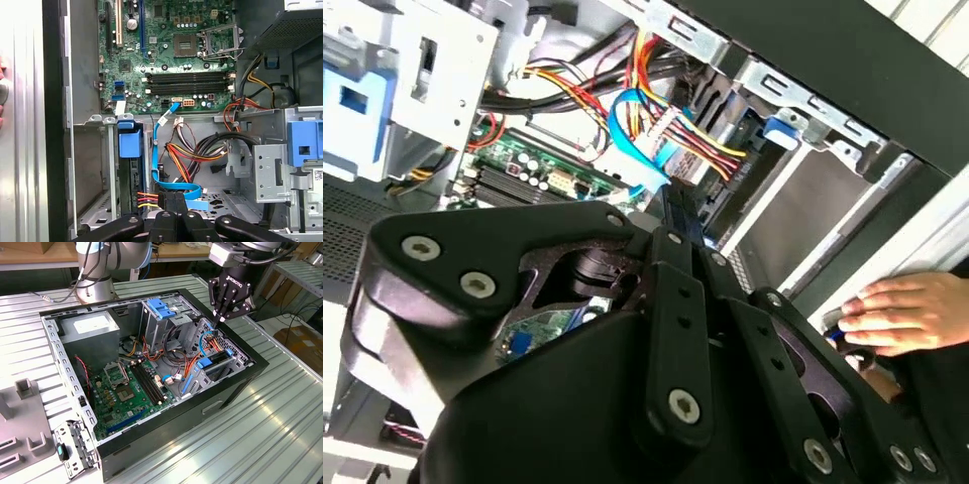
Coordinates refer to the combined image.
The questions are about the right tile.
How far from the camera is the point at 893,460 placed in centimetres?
7.9

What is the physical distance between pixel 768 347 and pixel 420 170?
311mm

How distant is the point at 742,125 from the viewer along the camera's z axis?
207 mm

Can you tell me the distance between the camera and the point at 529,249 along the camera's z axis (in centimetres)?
8.8

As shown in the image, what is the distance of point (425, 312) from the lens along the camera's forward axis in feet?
0.22

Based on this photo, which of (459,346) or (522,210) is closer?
(459,346)

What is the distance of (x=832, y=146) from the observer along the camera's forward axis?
0.20 m

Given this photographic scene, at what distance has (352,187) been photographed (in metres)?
0.34

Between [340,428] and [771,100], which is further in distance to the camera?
[340,428]

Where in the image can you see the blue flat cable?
[616, 126]

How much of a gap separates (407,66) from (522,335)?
0.35 meters

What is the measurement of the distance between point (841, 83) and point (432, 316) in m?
0.18

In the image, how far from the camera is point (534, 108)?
0.29m

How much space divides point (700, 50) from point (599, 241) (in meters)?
0.10

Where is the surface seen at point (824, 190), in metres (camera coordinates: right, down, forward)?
(0.123, -0.035, 0.272)

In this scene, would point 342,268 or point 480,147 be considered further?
point 480,147

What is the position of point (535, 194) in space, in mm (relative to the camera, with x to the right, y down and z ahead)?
(-98, -43, 364)

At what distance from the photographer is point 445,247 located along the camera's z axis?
0.247 feet
